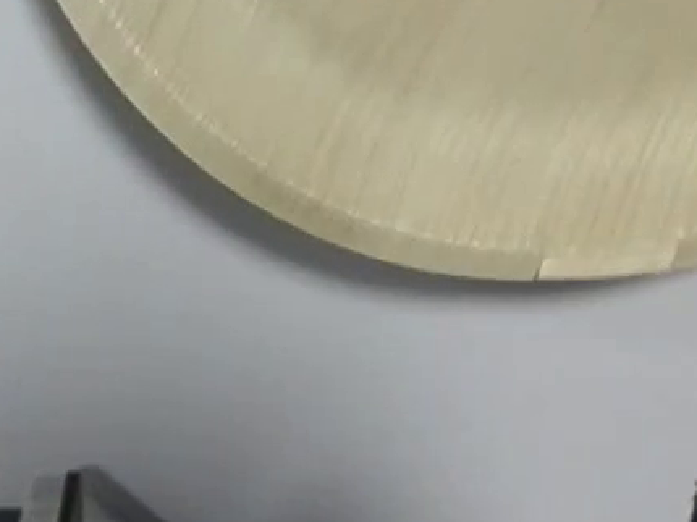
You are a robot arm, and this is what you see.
- depth reading for the spot at pixel 267,278: 30.8 cm
- the spot at pixel 222,79 ↔ the pale plate near 563,37 distance: 8.1 cm
- 3D distance between the spot at pixel 555,403 and the spot at pixel 217,173: 12.4 cm
- Distance (the spot at pixel 78,73, the spot at pixel 267,278): 7.5 cm
- depth of the spot at pixel 78,73: 27.9 cm
